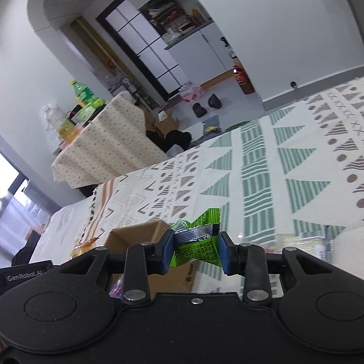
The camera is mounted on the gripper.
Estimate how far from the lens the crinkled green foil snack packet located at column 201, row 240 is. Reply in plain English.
Close to 12.6 centimeters.
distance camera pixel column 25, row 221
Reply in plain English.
Somewhere near 222.4 centimeters.
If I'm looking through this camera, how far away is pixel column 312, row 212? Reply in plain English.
I'd estimate 24.9 centimeters.
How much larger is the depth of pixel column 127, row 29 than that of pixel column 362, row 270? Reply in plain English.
233.9 centimeters more distance.
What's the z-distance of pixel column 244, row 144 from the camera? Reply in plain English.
Looks like 47.1 centimeters.
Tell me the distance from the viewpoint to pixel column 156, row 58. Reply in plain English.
Looks like 280.7 centimeters.
